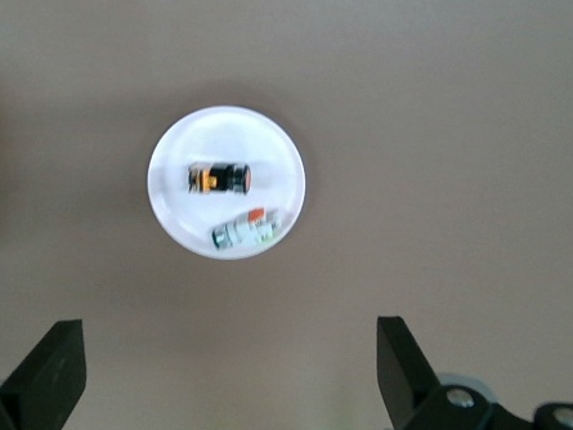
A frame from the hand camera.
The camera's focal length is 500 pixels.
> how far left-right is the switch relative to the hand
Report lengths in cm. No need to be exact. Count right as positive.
-3
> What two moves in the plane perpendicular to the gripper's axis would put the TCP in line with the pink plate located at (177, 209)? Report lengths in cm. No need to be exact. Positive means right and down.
[-9, 7]
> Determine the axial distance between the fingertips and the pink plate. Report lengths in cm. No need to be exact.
44
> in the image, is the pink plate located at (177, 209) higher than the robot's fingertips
yes
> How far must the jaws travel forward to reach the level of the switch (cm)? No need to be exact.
41
